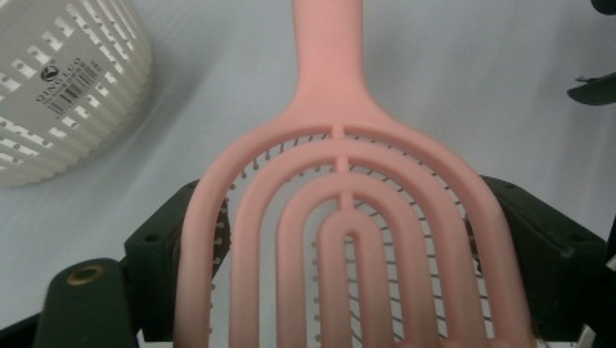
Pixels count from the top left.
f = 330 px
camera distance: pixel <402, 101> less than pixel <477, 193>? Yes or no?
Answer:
No.
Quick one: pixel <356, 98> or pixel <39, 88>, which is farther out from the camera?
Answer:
Pixel <39, 88>.
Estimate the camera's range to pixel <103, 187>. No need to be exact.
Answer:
20 centimetres.
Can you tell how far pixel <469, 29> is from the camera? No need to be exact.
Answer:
25 centimetres.
